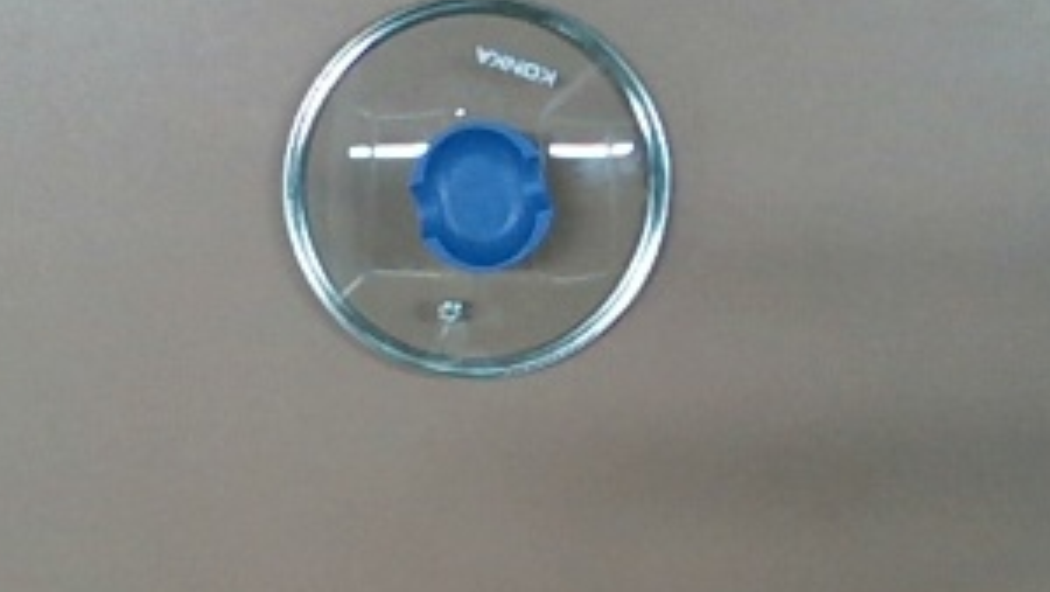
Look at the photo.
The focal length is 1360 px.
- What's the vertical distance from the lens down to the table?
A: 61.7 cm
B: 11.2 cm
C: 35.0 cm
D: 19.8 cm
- A
